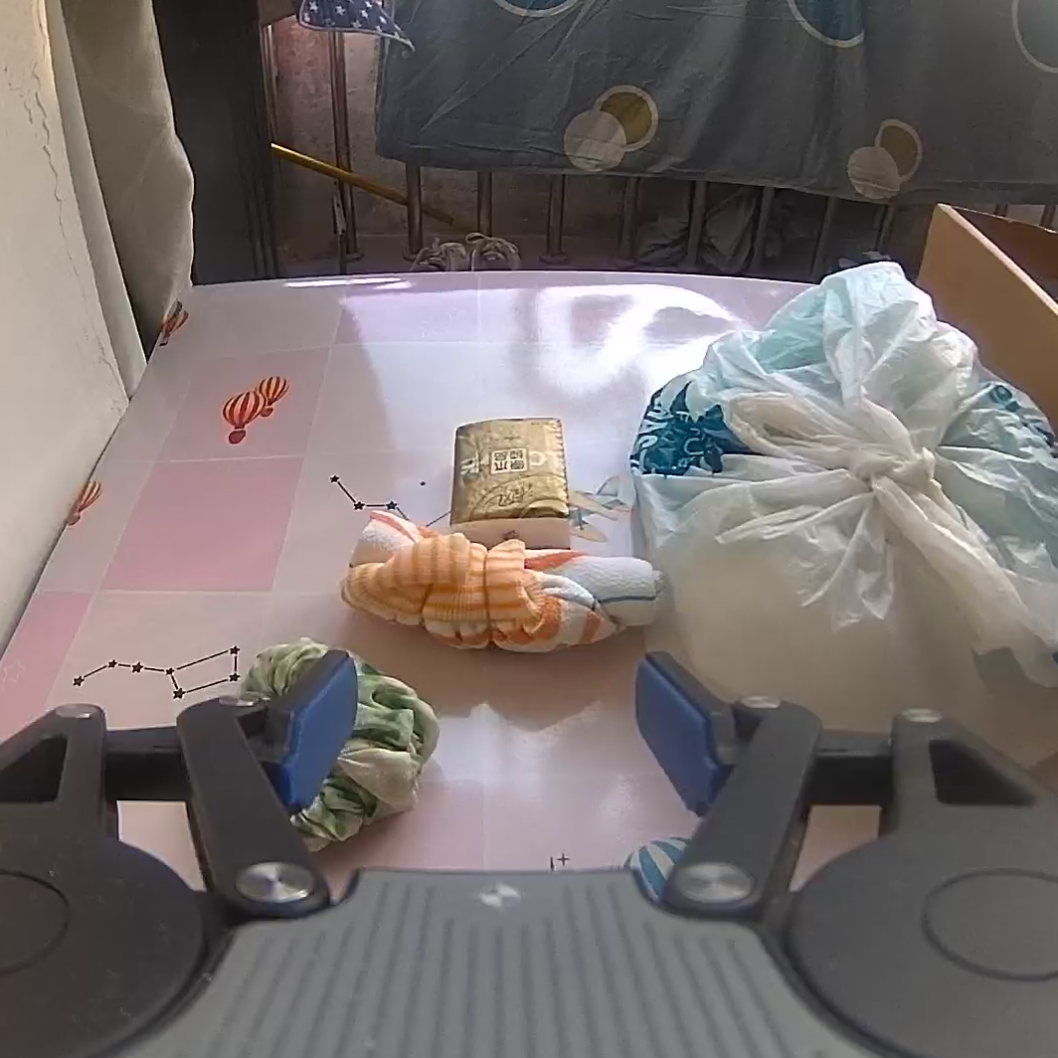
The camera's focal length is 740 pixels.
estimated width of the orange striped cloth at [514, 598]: 4.4 cm
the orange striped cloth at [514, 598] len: 12.2 cm
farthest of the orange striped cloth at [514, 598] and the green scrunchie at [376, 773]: The orange striped cloth
